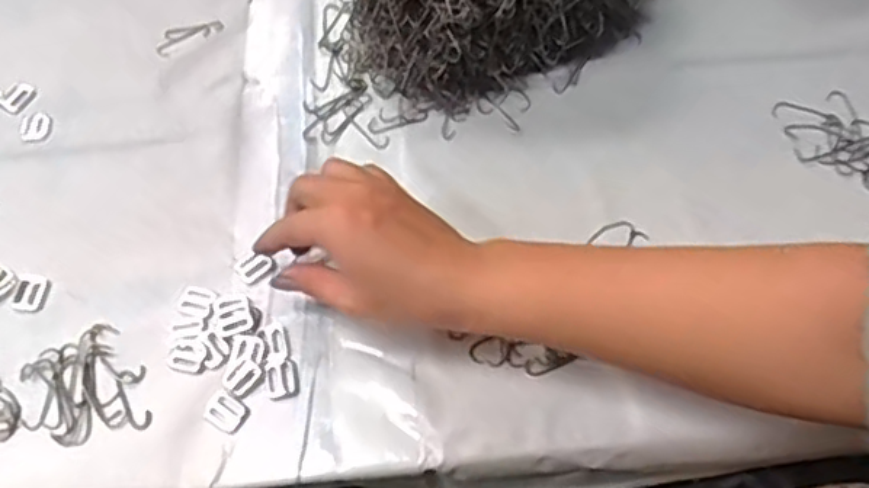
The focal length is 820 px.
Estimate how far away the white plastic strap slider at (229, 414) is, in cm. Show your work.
Endpoints: (208, 401), (243, 424)
Real span ≈ 2.4 cm
Apparent span = sqrt((243 - 208)^2 + (424 - 401)^2) = 42 px
Depth = focal length * real span / apparent span = 820 * 2.4 / 42 = 46.9 cm
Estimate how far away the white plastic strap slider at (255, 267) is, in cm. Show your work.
Endpoints: (240, 279), (272, 257)
Real span ≈ 2.4 cm
Apparent span = sqrt((272 - 240)^2 + (279 - 257)^2) = 39 px
Depth = focal length * real span / apparent span = 820 * 2.4 / 39 = 50.5 cm
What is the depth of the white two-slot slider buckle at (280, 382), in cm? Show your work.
Endpoints: (286, 358), (286, 398)
Real span ≈ 2.3 cm
Apparent span = 398 - 358 = 40 px
Depth = focal length * real span / apparent span = 820 * 2.3 / 40 = 47.1 cm
